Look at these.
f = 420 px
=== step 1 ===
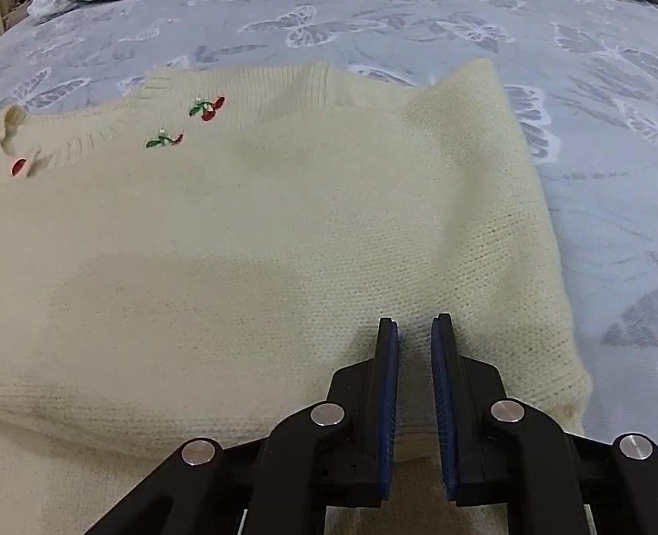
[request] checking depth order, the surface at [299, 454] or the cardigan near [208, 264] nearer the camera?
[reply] the surface at [299, 454]
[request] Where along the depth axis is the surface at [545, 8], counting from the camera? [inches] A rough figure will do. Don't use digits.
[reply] sixteen inches
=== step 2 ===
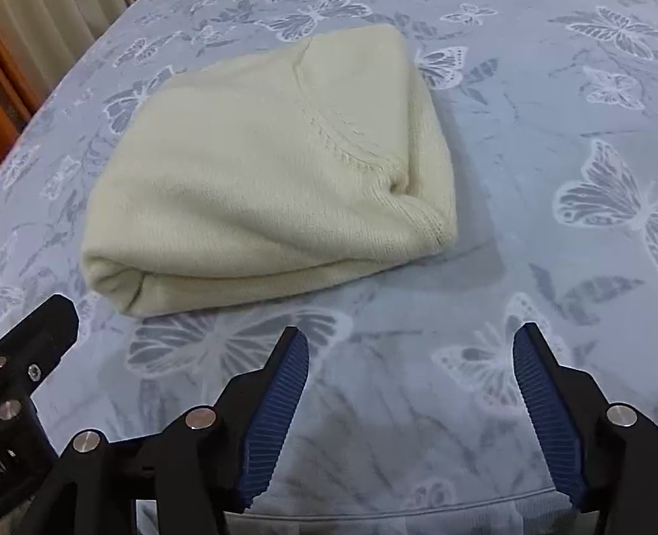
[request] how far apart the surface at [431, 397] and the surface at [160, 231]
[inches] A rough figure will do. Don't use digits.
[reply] seven inches
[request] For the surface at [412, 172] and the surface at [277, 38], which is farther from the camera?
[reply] the surface at [277, 38]
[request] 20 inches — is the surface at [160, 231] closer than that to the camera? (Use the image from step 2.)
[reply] yes
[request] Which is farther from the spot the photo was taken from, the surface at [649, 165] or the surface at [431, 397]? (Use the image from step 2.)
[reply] the surface at [649, 165]
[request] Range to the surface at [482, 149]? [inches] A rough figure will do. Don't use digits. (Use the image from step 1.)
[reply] six inches
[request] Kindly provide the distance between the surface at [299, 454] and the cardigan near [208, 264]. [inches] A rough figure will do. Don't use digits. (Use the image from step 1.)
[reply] three inches
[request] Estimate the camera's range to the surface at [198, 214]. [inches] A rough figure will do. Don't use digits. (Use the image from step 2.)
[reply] nine inches
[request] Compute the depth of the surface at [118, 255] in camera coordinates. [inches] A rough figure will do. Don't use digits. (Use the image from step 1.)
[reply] six inches
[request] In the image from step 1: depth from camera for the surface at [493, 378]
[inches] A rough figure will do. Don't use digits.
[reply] three inches
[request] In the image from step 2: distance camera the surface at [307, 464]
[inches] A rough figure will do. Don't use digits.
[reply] eight inches
